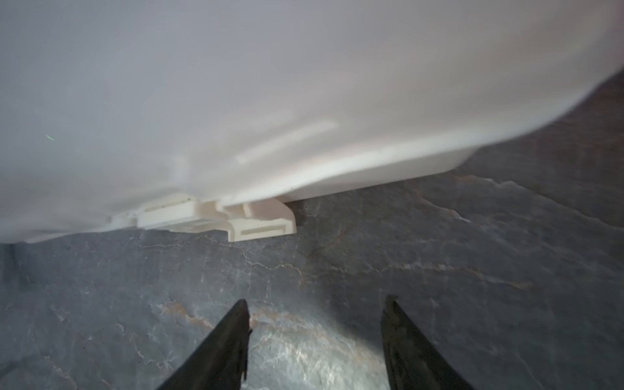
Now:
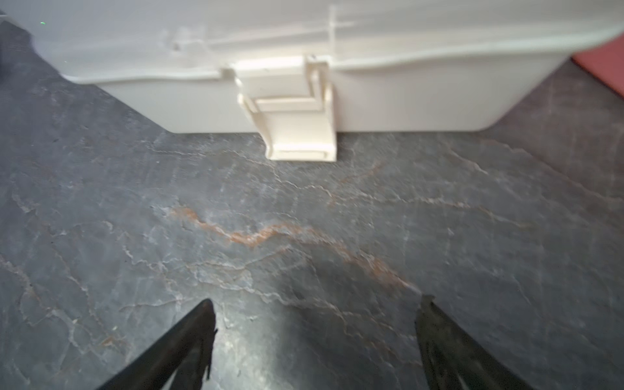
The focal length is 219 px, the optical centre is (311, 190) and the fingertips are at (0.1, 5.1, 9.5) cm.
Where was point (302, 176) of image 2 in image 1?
[270, 255]
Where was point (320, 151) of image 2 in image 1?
[279, 226]
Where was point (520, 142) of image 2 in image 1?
[507, 172]
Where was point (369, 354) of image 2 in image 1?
out of view
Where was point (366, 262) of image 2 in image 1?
[348, 348]
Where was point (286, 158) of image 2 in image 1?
[249, 238]
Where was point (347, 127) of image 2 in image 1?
[299, 197]
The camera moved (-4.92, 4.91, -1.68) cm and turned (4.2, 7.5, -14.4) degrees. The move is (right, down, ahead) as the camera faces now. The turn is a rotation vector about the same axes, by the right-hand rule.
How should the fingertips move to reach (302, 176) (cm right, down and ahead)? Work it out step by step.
Match in image 1: (270, 255)
Lens distortion: small
With the camera's turn undone = (270, 255) rotated by (-4.2, -7.5, 14.4) degrees = (220, 259)
Disparity in y = 259 − 176 = 83 px
Pixels from centre = 259 − 190 = 69 px
Depth = (focal length × move down − pixels from centre × move ahead) ÷ disparity = (219 × 4.91 − 69 × (-1.68)) ÷ 83 = (1075.29 − (-115.92)) ÷ 83 = 1191.21 ÷ 83 = 14.4 cm
Right of the camera = (x − centre x) × depth ÷ focal length = (302 − 311) × 14.4 ÷ 219 = -0.6 cm
Down from the camera = (y − centre y) × depth ÷ focal length = (176 − 190) × 14.4 ÷ 219 = -0.9 cm
From the fingertips = (right, down, depth) − fingertips = (-0.6, -0.9, 14.4) − (0.1, 5.1, 9.5) = (-0.7, -6.0, 4.9) cm
Between the fingers? no
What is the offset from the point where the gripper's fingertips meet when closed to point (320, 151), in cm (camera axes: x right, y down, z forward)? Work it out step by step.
Match in image 1: (279, 226)
Lens distortion: small
With the camera's turn undone = (279, 226) rotated by (-4.2, -7.5, 14.4) degrees = (238, 231)
Disparity in x = 238 − 320 = -82 px
Pixels from centre = 238 − 311 = -73 px
Depth = (focal length × move right − pixels from centre × move ahead) ÷ disparity = (219 × (-4.92) − (-73) × (-1.68)) ÷ (-82) = (-1077.48 − 122.64) ÷ (-82) = -1200.12 ÷ (-82) = 14.6 cm
Right of the camera ≈ 0.6 cm
Down from the camera ≈ -2.4 cm
From the fingertips = (right, down, depth) − fingertips = (0.6, -2.4, 14.6) − (0.1, 5.1, 9.5) = (0.5, -7.5, 5.1) cm
Between the fingers? no
